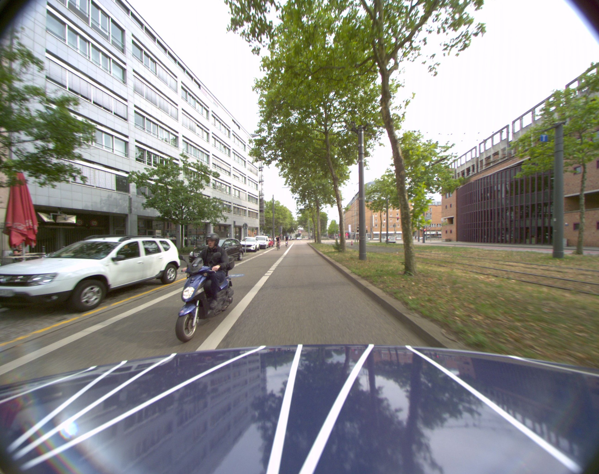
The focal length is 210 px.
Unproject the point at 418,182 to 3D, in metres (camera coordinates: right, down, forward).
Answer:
(16.17, -7.78, 28.98)

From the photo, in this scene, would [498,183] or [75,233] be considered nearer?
[75,233]

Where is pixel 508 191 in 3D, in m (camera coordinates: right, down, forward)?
(32.07, -7.34, 32.44)

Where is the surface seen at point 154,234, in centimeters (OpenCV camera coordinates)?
(-1832, -61, 2626)

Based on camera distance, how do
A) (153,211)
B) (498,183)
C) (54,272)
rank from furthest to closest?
(498,183) > (153,211) > (54,272)

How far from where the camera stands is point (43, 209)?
14.7 metres

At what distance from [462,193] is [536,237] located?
668 inches

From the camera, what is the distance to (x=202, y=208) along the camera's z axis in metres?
19.0

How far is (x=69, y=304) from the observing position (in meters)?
4.24

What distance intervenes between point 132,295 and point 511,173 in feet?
154

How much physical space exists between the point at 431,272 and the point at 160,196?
20501 mm

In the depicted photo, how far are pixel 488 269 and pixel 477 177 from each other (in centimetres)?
4585

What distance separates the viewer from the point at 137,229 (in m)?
19.9

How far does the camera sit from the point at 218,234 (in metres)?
36.9

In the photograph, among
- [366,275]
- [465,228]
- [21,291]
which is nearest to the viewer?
[21,291]

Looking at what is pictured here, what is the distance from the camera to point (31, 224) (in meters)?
9.91

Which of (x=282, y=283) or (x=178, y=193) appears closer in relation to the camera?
(x=282, y=283)

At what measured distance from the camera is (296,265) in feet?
40.2

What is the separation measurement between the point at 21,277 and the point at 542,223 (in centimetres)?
4585

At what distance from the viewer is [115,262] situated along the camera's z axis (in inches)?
205

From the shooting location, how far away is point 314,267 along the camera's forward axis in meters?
10.9

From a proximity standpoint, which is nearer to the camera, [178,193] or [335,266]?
[335,266]

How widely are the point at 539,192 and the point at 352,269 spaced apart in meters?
37.5
